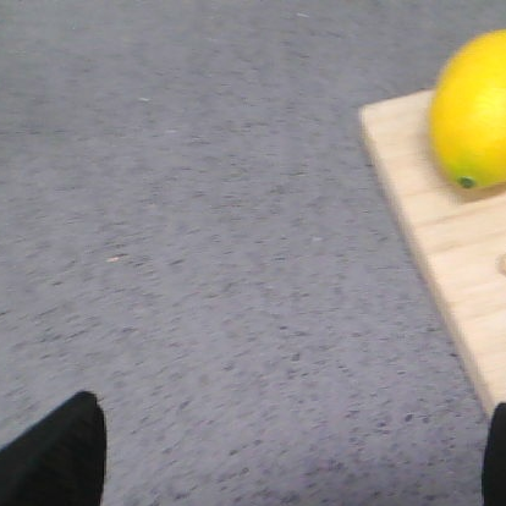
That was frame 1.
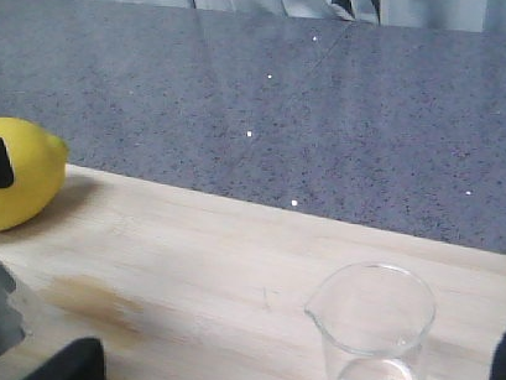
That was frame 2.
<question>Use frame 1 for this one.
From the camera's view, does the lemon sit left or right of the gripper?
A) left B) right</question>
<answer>B</answer>
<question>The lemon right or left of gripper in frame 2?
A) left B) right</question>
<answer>A</answer>
